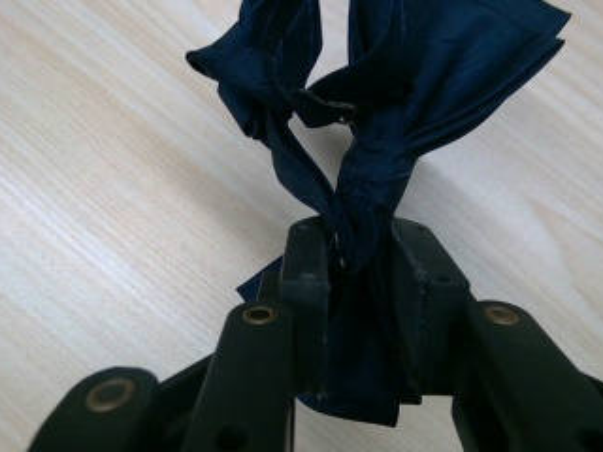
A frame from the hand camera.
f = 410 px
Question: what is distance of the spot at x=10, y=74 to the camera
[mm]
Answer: It's roughly 162 millimeters from the lens.

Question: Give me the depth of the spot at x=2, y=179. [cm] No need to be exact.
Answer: Somewhere near 16 centimeters.

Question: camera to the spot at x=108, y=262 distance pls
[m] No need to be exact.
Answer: 0.15 meters from the camera.

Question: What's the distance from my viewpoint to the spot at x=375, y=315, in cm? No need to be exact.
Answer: Its depth is about 9 centimeters.

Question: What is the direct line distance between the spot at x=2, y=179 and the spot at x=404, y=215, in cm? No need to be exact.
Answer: They're about 15 centimeters apart.

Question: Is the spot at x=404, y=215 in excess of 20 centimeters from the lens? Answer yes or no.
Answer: No.

